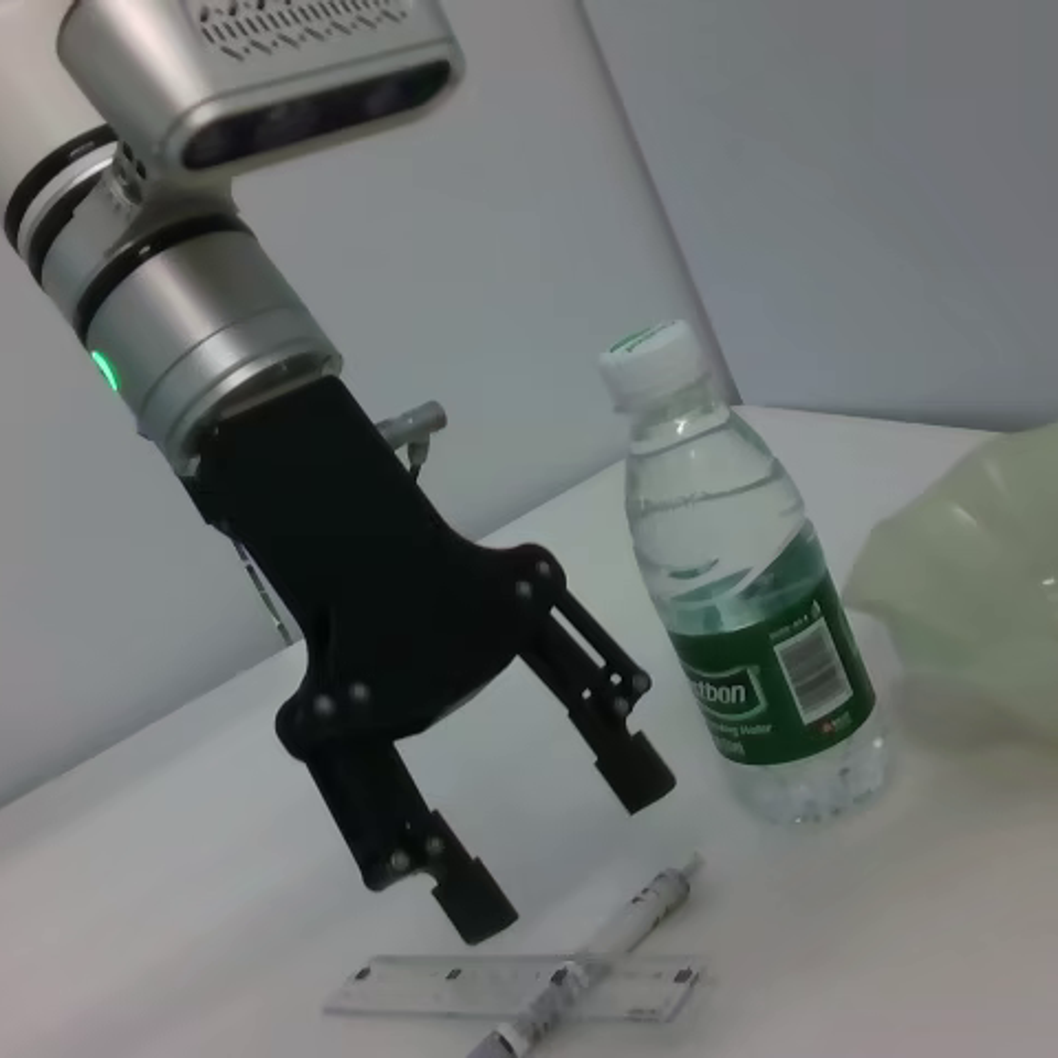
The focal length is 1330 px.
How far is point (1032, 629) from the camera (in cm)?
50.2
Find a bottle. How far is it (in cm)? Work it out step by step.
Location: (750, 640)
Edges: (641, 334), (833, 815)
Size in pixels = sqrt((833 - 641)^2 + (815 - 334)^2) = 518 px
Actual size: about 17.8 cm
Distance = focal length * actual size / size in pixels = 1330 * 17.8 / 518 = 45.7 cm
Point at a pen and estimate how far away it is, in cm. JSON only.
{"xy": [600, 951], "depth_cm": 43.6}
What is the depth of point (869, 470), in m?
0.731
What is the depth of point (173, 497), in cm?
84.2
